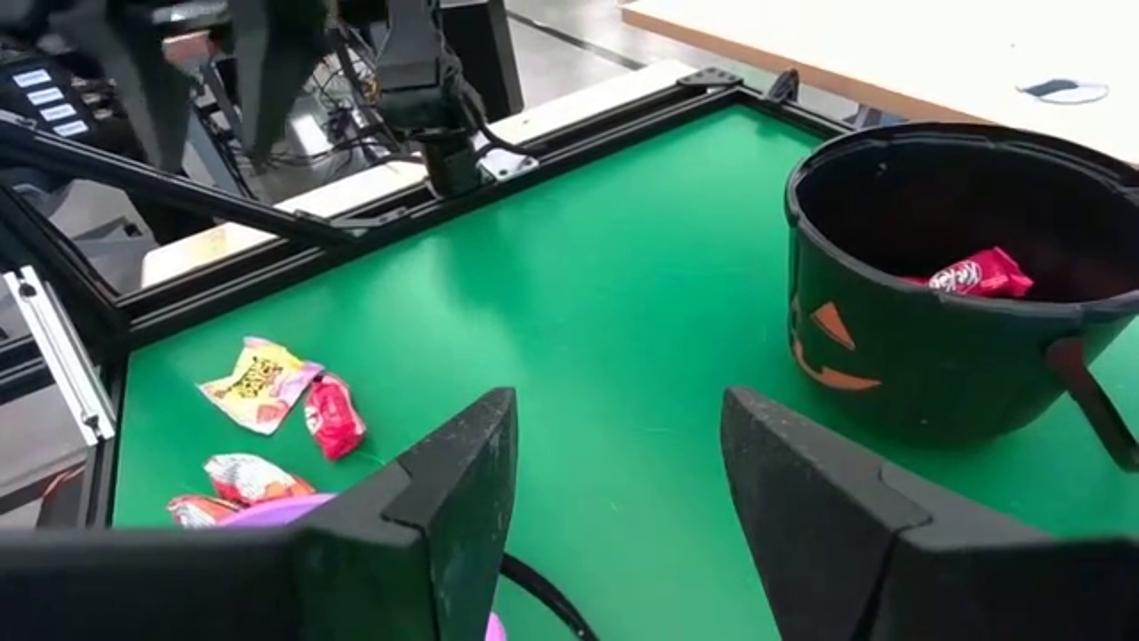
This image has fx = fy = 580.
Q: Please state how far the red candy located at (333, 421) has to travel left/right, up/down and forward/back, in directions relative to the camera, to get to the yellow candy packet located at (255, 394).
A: left 8.2cm; up 1.2cm; forward 4.8cm
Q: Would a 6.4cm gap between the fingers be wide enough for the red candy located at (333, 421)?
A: yes
